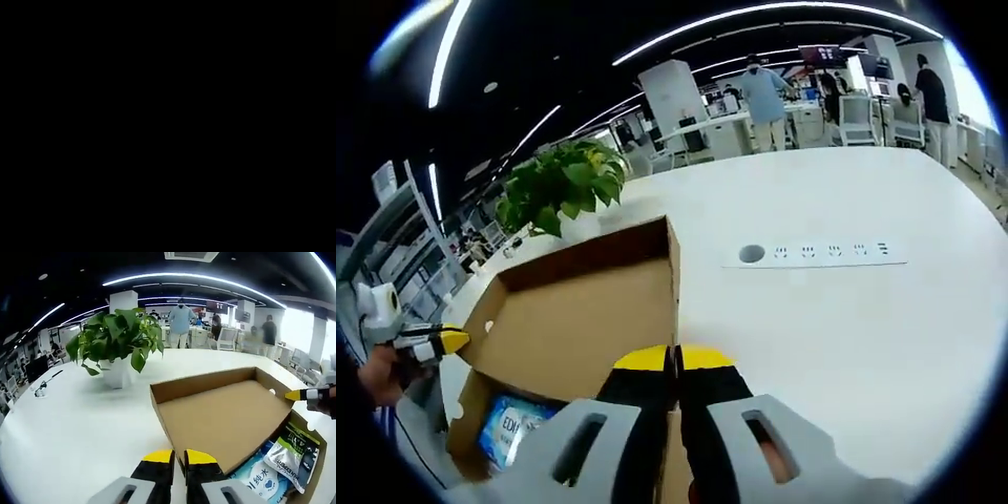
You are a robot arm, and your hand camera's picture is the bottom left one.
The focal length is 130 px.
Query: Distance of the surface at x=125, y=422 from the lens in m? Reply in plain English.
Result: It's roughly 0.300 m from the lens.
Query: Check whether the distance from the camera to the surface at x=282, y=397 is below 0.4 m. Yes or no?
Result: Yes
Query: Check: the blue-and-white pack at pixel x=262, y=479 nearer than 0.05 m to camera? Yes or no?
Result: No
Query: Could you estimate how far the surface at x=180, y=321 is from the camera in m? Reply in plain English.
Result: Close to 2.398 m.
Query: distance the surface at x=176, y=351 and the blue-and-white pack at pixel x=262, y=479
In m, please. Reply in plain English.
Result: ~0.859 m
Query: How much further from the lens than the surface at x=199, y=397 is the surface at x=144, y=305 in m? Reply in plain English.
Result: Around 5.015 m, I think.
